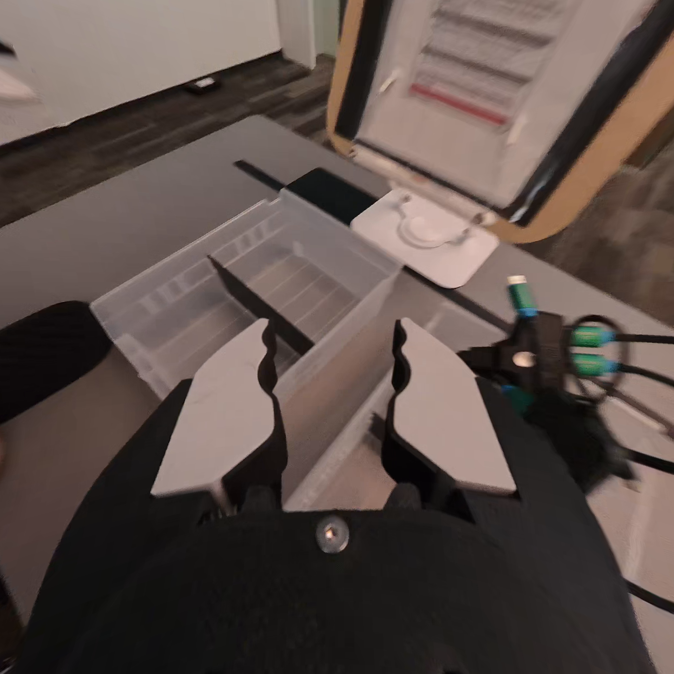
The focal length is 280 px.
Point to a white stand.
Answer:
(426, 240)

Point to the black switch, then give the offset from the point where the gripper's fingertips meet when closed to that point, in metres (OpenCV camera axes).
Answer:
[536, 350], offset (0.186, 0.020, 0.118)

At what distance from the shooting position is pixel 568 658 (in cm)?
3.8

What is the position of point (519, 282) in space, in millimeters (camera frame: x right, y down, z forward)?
(165, -49, 256)

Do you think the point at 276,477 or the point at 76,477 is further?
the point at 76,477

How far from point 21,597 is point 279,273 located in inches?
17.43

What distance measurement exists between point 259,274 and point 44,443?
33.6 cm

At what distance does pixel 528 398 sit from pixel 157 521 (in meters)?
0.268

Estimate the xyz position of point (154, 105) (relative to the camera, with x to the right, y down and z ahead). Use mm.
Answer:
(-1454, -1843, 2255)

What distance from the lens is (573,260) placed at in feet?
4.831

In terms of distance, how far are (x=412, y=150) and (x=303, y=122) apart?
233.2cm

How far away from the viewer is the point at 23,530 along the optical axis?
0.937 feet

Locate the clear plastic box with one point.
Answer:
[153, 328]

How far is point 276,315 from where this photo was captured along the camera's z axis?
339 millimetres

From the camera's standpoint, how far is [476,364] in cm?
27.9

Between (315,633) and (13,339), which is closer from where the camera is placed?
(315,633)

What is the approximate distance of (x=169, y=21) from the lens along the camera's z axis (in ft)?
6.871

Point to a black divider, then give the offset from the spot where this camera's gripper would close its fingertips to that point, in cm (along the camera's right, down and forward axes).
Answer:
(255,303), offset (-10.4, -3.7, 22.2)

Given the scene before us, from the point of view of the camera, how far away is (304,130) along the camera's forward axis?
2.104m

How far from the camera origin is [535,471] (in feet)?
0.210

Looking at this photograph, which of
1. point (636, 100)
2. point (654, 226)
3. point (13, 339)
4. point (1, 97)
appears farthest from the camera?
point (654, 226)
